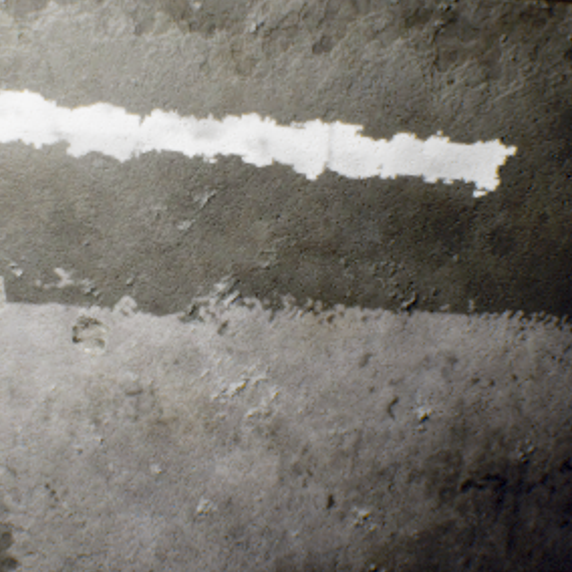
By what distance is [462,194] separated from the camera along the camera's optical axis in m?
1.96

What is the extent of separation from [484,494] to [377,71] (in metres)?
1.41

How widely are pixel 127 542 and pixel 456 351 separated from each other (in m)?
1.17

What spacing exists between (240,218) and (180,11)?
585mm

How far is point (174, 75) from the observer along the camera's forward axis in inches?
64.0

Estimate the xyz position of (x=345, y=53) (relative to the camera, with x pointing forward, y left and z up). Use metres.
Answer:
(1.70, -0.15, 0.62)

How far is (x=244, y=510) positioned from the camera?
2115 millimetres

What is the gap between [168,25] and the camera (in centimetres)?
157

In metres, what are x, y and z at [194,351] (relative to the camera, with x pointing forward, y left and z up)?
(1.92, 0.28, -0.19)

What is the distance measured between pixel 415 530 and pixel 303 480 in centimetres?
43

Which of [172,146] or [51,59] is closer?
[51,59]

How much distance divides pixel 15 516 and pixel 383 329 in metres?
1.26

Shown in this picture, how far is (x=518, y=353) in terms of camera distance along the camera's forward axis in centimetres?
219

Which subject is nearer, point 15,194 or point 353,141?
point 15,194

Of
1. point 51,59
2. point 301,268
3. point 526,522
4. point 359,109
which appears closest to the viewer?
point 51,59

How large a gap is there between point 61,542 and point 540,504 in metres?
1.55

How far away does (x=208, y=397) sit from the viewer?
1971 millimetres

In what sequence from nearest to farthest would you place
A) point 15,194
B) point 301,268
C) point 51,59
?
1. point 51,59
2. point 15,194
3. point 301,268

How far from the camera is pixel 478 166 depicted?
1.94 meters

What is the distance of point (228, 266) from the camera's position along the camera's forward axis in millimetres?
1852

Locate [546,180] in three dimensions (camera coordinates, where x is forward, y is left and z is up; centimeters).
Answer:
(201, -73, 32)

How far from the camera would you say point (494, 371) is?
7.19ft

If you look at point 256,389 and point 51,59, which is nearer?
point 51,59
